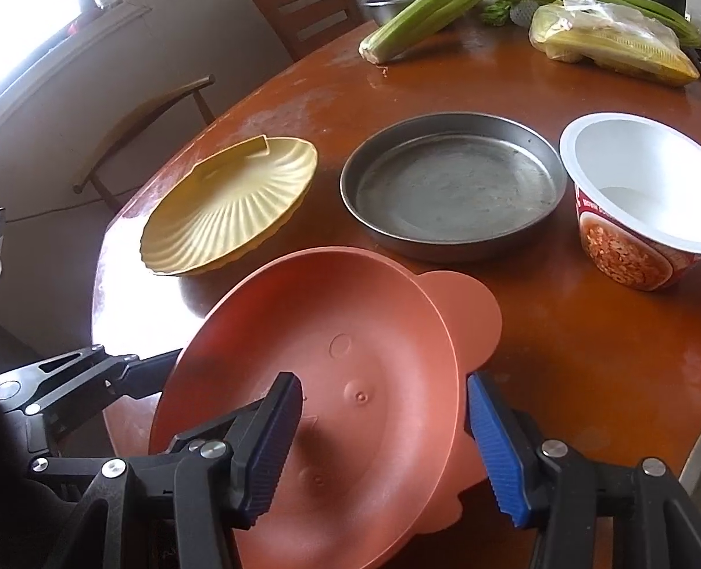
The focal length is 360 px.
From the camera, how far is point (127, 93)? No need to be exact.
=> About 31 inches
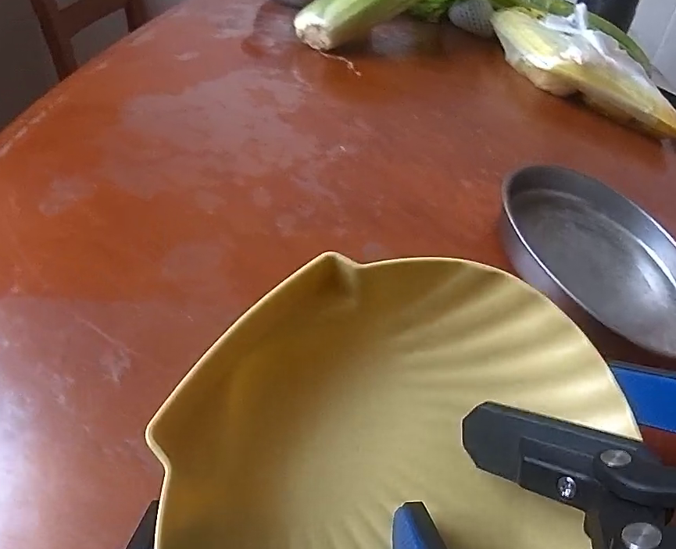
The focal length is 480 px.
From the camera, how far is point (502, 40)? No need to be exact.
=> About 18 inches
